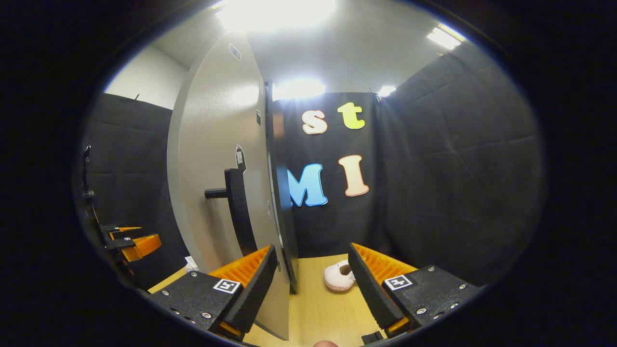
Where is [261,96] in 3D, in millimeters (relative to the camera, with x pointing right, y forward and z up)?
(-140, 382, 273)

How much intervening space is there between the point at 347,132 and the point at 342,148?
0.15 meters

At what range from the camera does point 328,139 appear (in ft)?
3.32

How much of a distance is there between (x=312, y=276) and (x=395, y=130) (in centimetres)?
106.8

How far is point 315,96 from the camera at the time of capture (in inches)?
43.88

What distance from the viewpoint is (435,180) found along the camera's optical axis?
56.1cm

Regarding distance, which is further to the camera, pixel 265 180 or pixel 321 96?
pixel 321 96

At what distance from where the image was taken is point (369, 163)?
0.96 m

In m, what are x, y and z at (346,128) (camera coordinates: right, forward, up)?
(0.269, 1.025, 0.390)

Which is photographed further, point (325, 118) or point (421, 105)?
point (325, 118)

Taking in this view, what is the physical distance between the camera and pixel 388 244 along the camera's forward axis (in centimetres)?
84.2

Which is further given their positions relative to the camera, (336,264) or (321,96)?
(321,96)

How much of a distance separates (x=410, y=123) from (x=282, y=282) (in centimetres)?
105.5

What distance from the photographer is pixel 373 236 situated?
2.865ft

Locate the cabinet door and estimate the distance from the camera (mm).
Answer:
[219, 193], 135 mm

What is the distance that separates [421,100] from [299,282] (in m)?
1.25

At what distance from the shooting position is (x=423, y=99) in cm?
57.2

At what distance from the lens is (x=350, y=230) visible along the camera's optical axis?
879mm
